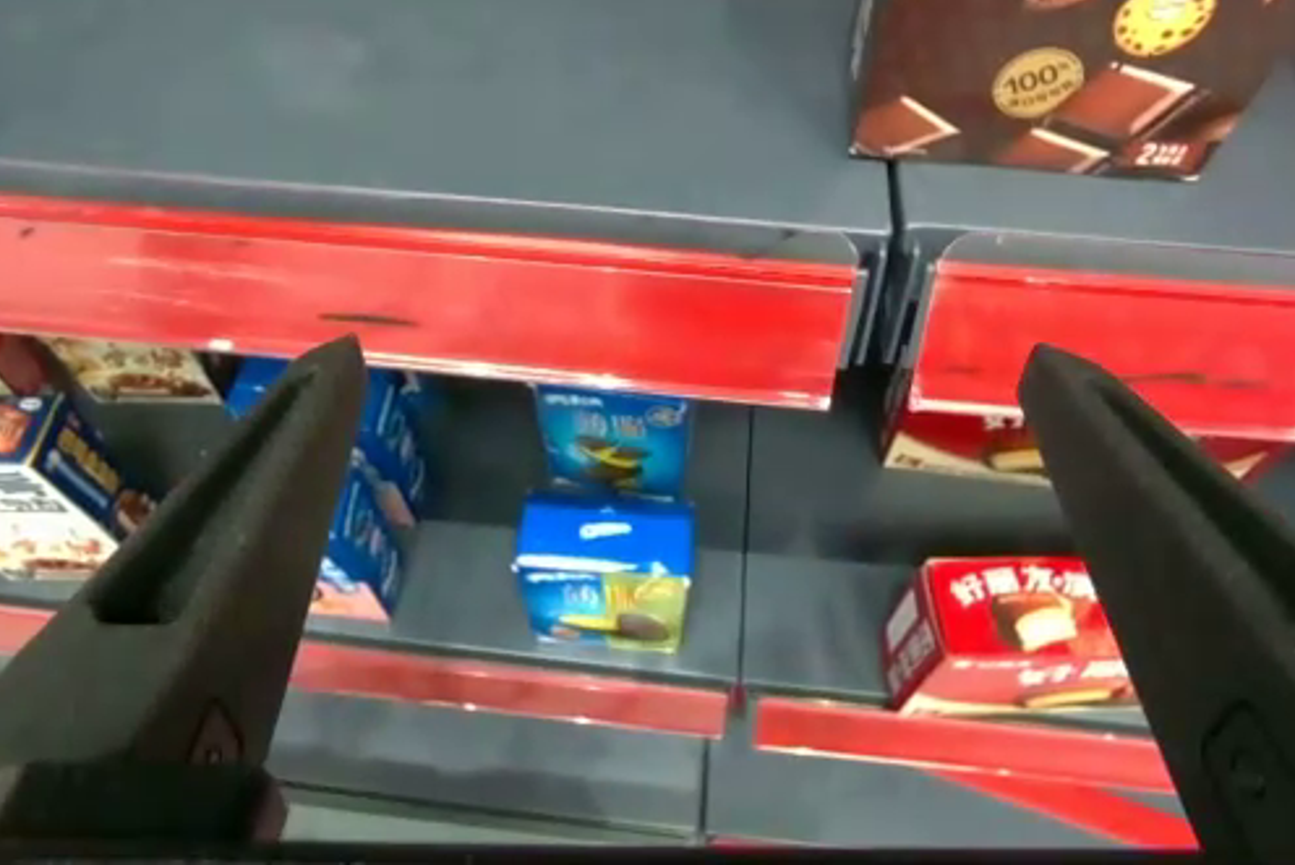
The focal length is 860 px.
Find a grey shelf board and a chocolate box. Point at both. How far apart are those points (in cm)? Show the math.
Grey shelf board: at (565, 79), depth ≈ 23.5 cm
Chocolate box: at (1074, 43), depth ≈ 18.3 cm
Offset across the image ≈ 11.4 cm
Depth offset = 23.5 - 18.3 = 5.2 cm
Distance = √(offset across the image² + depth offset²) = √(11.4² + 5.2²) = 12.5 cm
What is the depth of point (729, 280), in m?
0.21
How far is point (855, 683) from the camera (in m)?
0.53
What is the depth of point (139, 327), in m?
0.23
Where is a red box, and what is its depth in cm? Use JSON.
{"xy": [998, 644], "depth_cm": 44.5}
